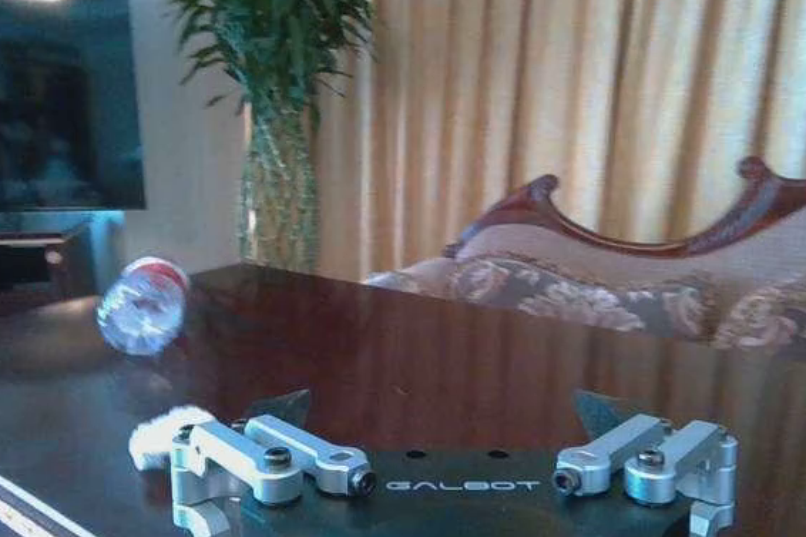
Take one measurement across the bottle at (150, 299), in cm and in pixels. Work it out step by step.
True size ≈ 9.5 cm
Opposite edges: (118, 348), (174, 265)
Size in the image = √((174 − 118)² + (348 − 265)²) = 100 px
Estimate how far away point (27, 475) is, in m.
0.315
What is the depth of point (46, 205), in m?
2.135
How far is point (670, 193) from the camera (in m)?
2.041
